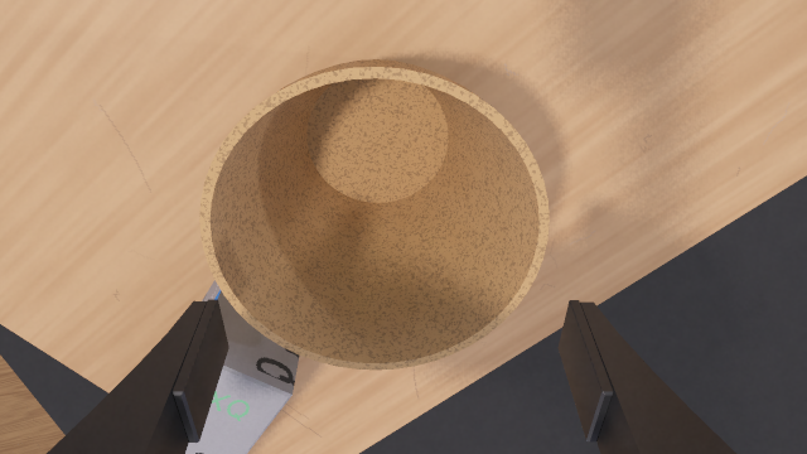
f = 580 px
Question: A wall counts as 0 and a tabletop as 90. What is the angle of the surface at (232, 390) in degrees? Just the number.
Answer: 90

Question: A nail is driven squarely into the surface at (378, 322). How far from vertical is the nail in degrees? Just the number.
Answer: 79

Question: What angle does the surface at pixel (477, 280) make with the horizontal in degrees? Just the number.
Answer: 79

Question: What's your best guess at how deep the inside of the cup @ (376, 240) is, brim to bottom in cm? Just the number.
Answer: 7

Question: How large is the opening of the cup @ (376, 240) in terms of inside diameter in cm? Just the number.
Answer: 8

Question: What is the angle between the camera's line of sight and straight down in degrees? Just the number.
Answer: 30

